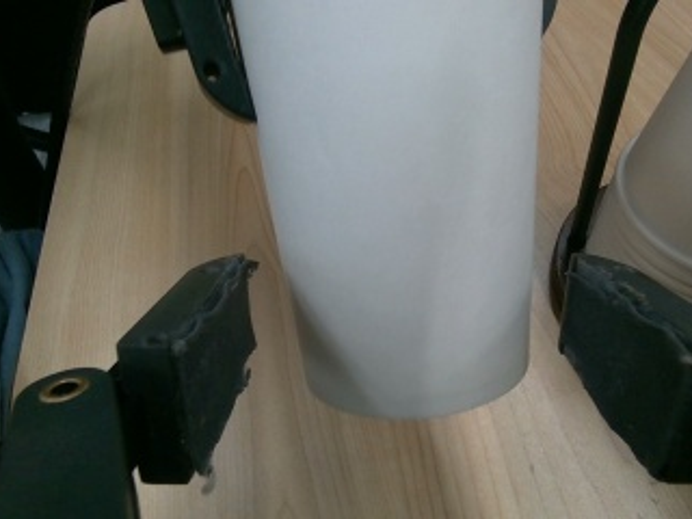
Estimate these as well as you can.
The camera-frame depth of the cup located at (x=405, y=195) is 91 mm.
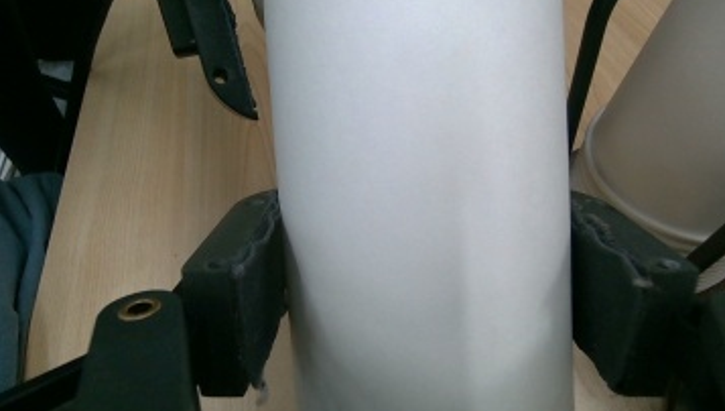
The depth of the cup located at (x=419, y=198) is 70 mm.
